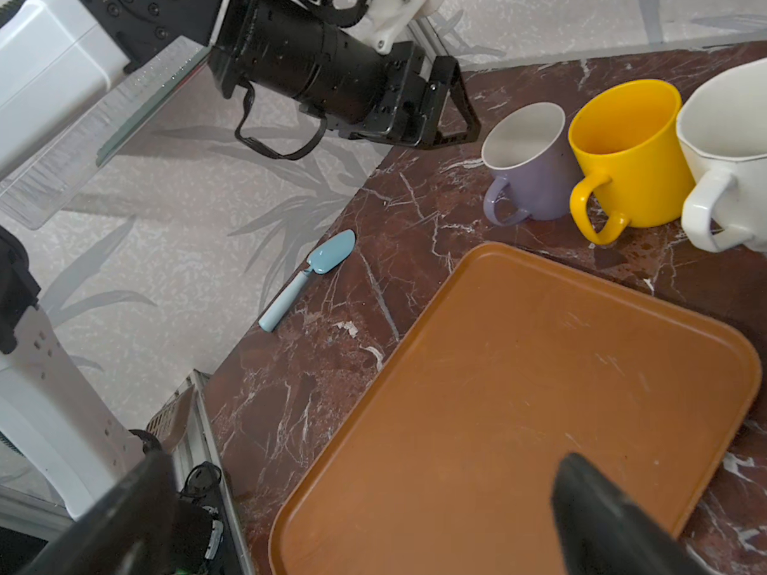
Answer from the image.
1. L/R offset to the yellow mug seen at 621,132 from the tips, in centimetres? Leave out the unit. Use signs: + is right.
24.8
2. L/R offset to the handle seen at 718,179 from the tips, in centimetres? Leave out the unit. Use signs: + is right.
22.7
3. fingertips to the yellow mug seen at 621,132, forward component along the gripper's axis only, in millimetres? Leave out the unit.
324
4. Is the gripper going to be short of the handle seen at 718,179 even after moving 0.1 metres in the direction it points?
Yes.
